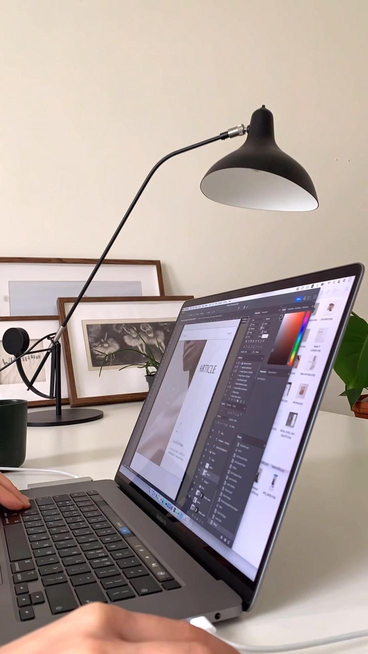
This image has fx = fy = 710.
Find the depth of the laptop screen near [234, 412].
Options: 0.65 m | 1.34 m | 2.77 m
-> 0.65 m
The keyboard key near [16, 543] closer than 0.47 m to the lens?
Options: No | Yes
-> No
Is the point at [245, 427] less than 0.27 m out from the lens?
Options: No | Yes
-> No
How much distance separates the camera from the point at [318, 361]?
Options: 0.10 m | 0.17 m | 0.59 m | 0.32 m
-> 0.59 m
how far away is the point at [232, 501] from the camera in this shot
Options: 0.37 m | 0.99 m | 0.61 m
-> 0.61 m
